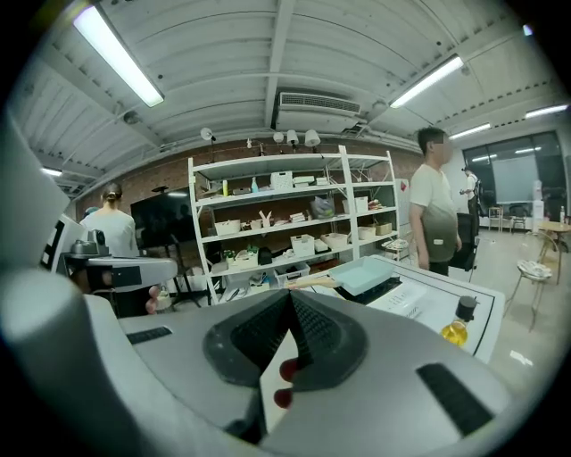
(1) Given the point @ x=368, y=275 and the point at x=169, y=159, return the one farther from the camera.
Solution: The point at x=169, y=159
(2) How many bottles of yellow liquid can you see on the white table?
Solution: There is one bottle of yellow liquid on the white table.
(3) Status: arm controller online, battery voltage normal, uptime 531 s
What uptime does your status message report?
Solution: The reported uptime is 531 s.
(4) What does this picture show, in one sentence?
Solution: It shows a gripper's fisheye view of a workshop-like room with loaded white shelves, a white table and people standing around.
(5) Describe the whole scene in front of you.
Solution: I'm looking through a wide fisheye lens at an indoor room with a brick wall, a white ceiling and bright strip lights. White shelves filled with assorted items stand along the wall, with a dark screen to their left and a person in a light T-shirt to their right. Close to me are dark gripper jaws and a white table holding a pale blue tray and a bottle of yellow liquid.
